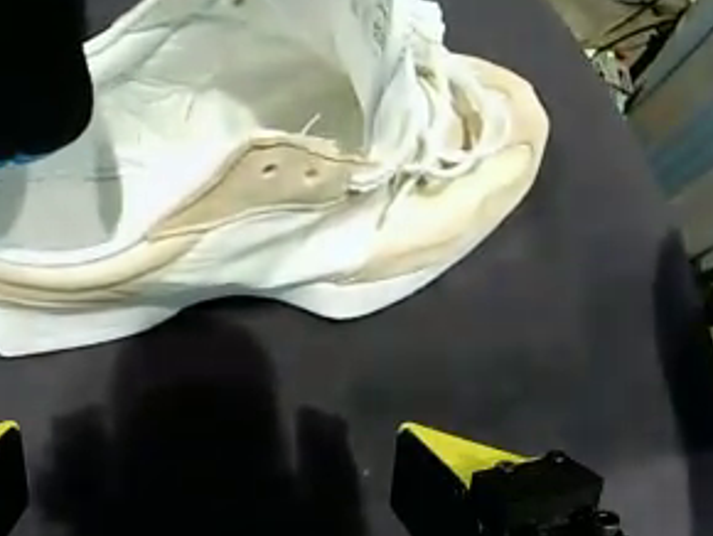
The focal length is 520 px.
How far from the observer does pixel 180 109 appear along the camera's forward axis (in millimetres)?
200

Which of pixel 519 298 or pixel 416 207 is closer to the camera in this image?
pixel 416 207

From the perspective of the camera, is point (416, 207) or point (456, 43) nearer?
point (416, 207)

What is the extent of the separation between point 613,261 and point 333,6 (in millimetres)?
240

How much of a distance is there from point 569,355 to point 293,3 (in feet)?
0.737

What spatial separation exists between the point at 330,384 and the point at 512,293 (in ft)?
0.362

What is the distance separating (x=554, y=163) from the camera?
312 mm

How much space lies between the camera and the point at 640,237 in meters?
0.316

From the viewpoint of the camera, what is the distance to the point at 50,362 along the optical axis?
0.194 m

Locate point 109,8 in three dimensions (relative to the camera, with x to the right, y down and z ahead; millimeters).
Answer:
(-143, -160, 261)

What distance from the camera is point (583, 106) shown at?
341mm

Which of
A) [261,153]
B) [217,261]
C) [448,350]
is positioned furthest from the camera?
[448,350]

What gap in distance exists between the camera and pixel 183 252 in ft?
0.478

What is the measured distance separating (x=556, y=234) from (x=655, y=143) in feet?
1.473

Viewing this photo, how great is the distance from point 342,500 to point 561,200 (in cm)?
21.1

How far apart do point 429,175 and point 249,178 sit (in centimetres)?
8.4

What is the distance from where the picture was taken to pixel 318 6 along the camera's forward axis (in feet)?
0.510

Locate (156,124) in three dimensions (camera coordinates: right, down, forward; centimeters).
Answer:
(-8.1, -5.9, 19.6)

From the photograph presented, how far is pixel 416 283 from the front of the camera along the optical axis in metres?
0.240

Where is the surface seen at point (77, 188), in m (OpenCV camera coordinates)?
(-0.098, -0.028, 0.164)

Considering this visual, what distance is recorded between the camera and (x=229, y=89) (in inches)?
8.11

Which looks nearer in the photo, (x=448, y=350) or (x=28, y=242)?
(x=28, y=242)

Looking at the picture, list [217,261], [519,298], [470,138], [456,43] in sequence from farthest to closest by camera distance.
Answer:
[456,43] → [519,298] → [470,138] → [217,261]
